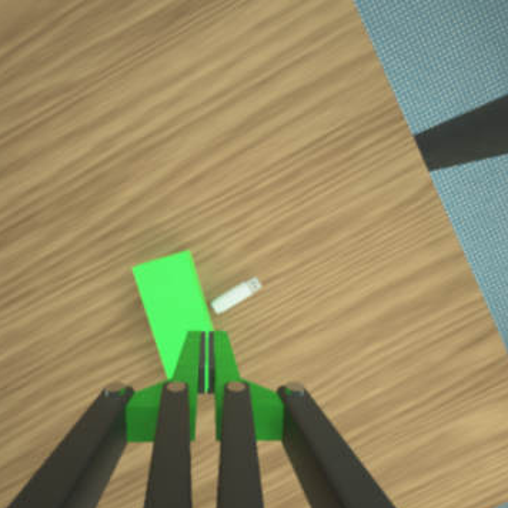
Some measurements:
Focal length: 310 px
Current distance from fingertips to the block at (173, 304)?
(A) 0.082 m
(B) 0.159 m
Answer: (B) 0.159 m
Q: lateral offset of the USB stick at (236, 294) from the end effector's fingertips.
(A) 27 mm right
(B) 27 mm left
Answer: (A) 27 mm right
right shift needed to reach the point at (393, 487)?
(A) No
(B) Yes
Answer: (B) Yes
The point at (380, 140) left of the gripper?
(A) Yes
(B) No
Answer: (B) No
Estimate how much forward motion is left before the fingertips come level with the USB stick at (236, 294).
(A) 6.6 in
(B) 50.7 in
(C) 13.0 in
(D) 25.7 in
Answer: (A) 6.6 in
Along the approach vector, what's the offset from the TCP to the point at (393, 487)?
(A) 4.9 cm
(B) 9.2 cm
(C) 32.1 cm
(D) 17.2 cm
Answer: (D) 17.2 cm
